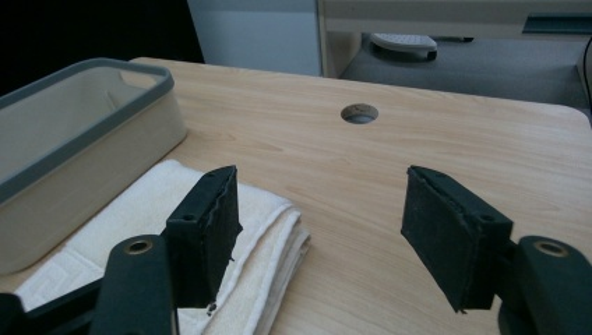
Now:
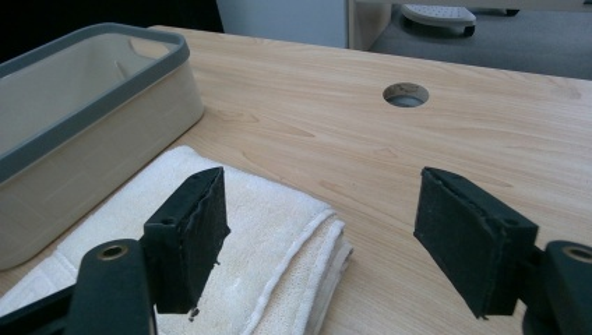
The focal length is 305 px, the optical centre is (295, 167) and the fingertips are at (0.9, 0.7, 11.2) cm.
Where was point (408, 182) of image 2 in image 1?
[358, 183]
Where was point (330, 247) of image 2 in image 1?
[288, 231]
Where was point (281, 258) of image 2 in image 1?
[250, 240]
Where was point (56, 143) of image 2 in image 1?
[62, 160]
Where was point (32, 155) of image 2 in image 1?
[42, 171]
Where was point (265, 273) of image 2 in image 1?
[238, 252]
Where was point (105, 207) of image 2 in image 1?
[107, 210]
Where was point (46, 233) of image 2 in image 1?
[51, 240]
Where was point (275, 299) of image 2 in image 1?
[246, 271]
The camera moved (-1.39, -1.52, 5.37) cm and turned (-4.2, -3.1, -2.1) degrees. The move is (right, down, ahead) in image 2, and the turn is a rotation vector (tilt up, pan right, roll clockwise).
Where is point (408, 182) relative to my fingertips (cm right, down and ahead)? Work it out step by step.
Match in image 1: (358, 183)
Lens distortion: small
Corrected for the turn = (358, 183) rotated by (4.2, 3.1, 2.1) degrees = (375, 163)
Shift in x = 375 - 408 = -33 px
Pixels from centre = 375 - 295 = 80 px
Depth = (focal length * move right - pixels from centre * move ahead) / shift = (305 * (-1.39) - 80 * 5.37) / (-33) = (-423.95 - 429.6) / (-33) = -853.55 / (-33) = 25.9 cm
Right of the camera = (x - centre x) * depth / focal length = (408 - 295) * 25.9 / 305 = 9.6 cm
Down from the camera = (y - centre y) * depth / focal length = (182 - 167) * 25.9 / 305 = 1.3 cm
Offset = (right, down, depth) - fingertips = (9.6, 1.3, 25.9) - (0.9, 0.7, 11.2) = (8.7, 0.6, 14.7) cm
If I closed now, would that point be between the fingertips? no
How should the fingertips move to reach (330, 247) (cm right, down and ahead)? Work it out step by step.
Match in image 1: (288, 231)
Lens distortion: small
Corrected for the turn = (288, 231) rotated by (4.2, 3.1, 2.1) degrees = (303, 208)
Shift in y = 208 - 247 = -39 px
Pixels from centre = 208 - 167 = 41 px
Depth = (focal length * move down - pixels from centre * move ahead) / shift = (305 * (-1.52) - 41 * 5.37) / (-39) = (-463.6 - 220.17) / (-39) = -683.77 / (-39) = 17.5 cm
Right of the camera = (x - centre x) * depth / focal length = (330 - 295) * 17.5 / 305 = 2.0 cm
Down from the camera = (y - centre y) * depth / focal length = (247 - 167) * 17.5 / 305 = 4.6 cm
Offset = (right, down, depth) - fingertips = (2.0, 4.6, 17.5) - (0.9, 0.7, 11.2) = (1.1, 3.9, 6.3) cm
If I closed now, would that point be between the fingertips? no
